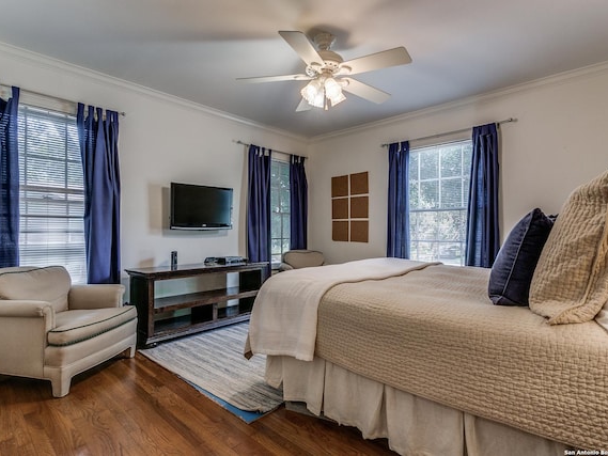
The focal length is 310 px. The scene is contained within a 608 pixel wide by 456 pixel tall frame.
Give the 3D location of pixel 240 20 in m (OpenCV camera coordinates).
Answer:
(-0.47, -1.54, 2.35)

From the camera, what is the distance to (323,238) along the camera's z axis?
17.4 feet

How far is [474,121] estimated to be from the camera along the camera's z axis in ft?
12.1

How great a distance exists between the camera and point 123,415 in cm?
195

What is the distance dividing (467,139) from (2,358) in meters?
4.78

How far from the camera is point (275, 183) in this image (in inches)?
200

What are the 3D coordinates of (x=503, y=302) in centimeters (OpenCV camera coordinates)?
(94, 35, 144)

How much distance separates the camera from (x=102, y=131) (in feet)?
10.6

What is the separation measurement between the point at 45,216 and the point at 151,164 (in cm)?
112

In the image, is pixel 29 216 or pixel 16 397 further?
pixel 29 216

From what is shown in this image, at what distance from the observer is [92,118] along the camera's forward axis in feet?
10.5

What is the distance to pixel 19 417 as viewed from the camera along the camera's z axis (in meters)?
1.94

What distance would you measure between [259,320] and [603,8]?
3.19 meters

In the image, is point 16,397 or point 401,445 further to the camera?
point 16,397

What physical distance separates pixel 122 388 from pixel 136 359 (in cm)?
56

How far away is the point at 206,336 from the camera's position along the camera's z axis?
3359mm

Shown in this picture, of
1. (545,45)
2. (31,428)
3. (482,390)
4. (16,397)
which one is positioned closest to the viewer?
(482,390)

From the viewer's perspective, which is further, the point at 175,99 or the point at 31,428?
the point at 175,99

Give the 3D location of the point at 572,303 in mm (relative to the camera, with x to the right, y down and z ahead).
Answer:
(1049, 296, 1194)

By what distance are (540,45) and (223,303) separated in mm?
4350

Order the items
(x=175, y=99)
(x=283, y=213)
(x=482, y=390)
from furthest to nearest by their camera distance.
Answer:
(x=283, y=213) → (x=175, y=99) → (x=482, y=390)

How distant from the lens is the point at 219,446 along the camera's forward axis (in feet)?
5.44

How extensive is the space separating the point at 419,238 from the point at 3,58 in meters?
4.68
